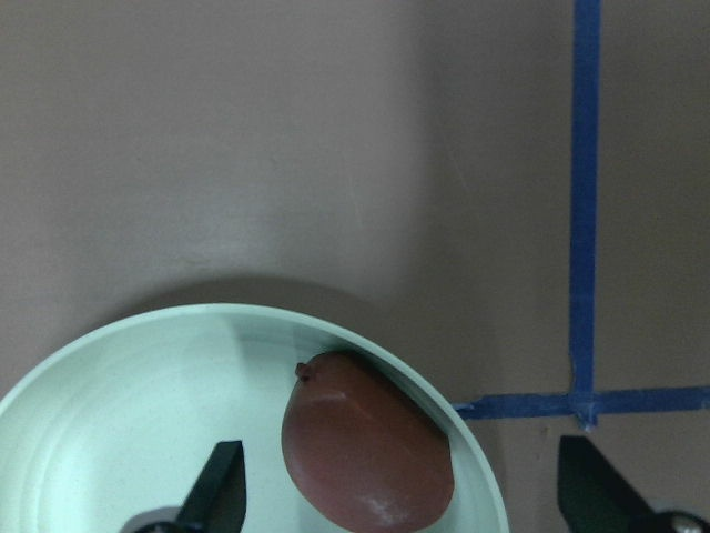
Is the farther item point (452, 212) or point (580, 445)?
point (452, 212)

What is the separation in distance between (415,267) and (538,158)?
0.199ft

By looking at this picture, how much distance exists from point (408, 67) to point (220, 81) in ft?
0.223

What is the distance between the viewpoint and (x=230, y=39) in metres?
0.183

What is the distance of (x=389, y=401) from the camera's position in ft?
0.567

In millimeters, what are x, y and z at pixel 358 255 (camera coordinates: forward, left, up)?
(195, 0, 5)

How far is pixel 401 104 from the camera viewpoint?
0.615 ft

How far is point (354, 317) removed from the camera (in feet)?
0.649

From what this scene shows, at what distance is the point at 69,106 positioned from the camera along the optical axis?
0.185 metres

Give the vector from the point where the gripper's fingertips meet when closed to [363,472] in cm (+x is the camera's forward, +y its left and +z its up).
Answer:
(0.1, 1.1, -0.6)

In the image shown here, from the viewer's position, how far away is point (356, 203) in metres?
0.192

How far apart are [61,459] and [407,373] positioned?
0.137 m

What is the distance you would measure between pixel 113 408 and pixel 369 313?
0.103 metres

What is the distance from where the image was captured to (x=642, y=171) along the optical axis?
0.193 m

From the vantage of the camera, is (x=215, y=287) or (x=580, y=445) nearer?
(x=580, y=445)

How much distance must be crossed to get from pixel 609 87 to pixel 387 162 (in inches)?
3.37

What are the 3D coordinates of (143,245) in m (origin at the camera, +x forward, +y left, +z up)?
(0.192, 0.080, 0.008)

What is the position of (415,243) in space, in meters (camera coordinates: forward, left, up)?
(0.195, -0.022, 0.009)

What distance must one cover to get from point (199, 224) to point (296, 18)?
0.269 feet

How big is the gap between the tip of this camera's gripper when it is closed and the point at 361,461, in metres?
0.012

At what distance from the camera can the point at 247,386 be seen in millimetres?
196

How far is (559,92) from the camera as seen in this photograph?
18.8cm

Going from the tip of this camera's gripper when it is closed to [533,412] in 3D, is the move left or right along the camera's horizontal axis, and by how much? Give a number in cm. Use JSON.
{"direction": "right", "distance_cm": 5.7}

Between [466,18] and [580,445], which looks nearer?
[580,445]

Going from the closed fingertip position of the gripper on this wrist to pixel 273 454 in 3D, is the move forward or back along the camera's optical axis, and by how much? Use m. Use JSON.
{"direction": "forward", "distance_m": 0.040}
